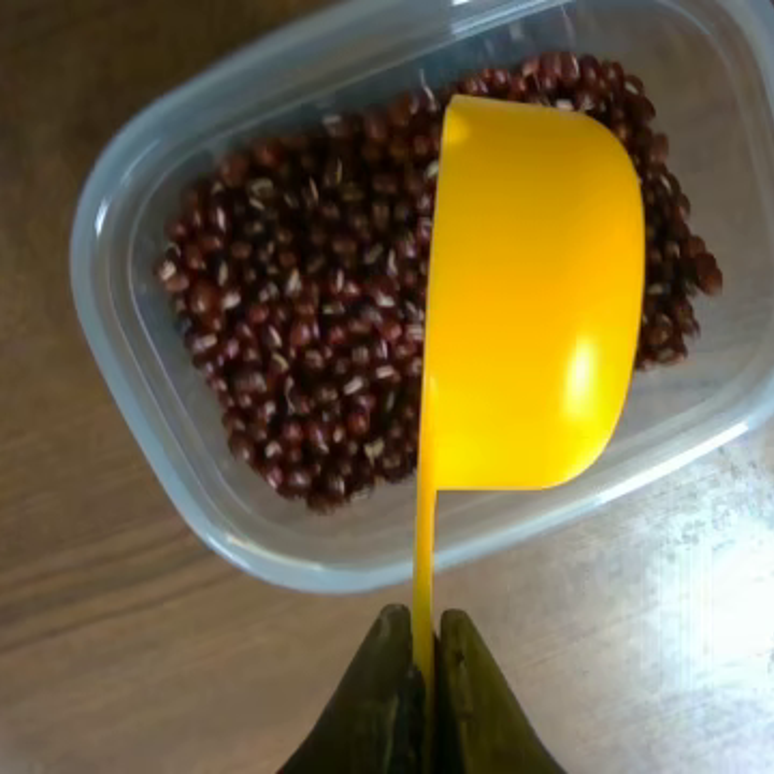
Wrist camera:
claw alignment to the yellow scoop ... right 0.6in, up 1.8in
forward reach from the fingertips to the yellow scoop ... 1.1in
